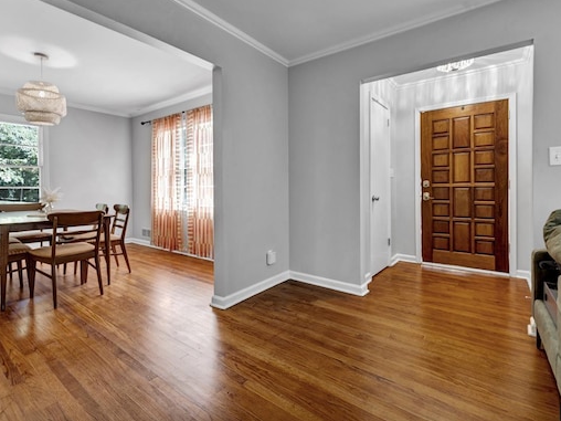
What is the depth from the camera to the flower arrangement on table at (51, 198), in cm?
358.2
